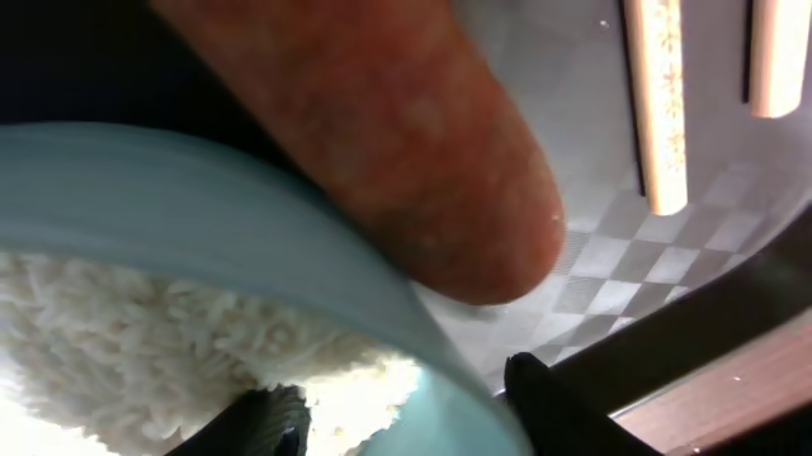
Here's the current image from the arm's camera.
If I wanted my jaws lined up with the white rice, how far would I slide sideways in cm? A rough figure will do. -> For the white rice: 4 cm left.
In the gripper's camera frame: up or down to point at the white rice? -> Shift up.
